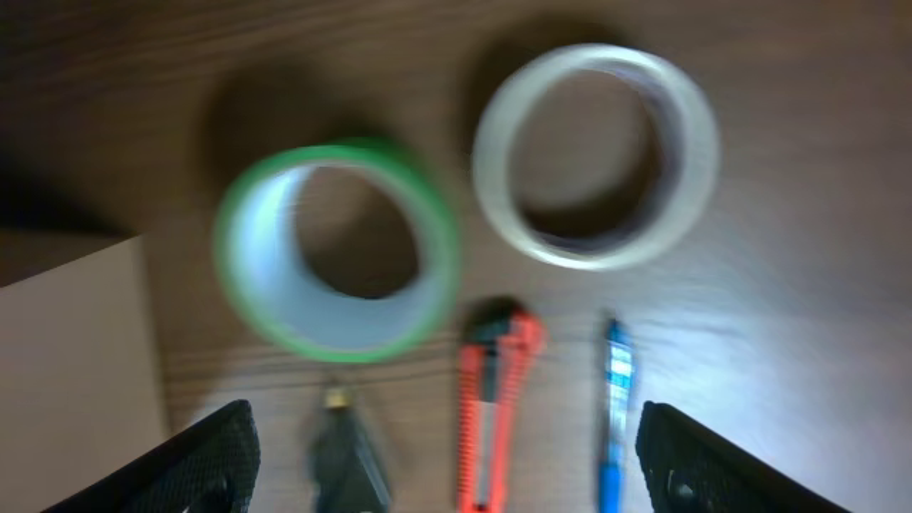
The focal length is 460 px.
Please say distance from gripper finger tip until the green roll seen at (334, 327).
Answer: 12.6 centimeters
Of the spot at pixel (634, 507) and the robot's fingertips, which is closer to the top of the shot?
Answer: the robot's fingertips
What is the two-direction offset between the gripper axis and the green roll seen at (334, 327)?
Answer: 5.4 centimeters left, 4.5 centimeters down
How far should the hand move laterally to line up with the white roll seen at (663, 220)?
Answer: 9.0 centimeters right
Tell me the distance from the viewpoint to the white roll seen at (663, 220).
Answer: 19.8 centimeters
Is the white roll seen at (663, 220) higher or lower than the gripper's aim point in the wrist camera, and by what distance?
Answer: 0.3 centimeters up
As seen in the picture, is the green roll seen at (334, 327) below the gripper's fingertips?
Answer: no
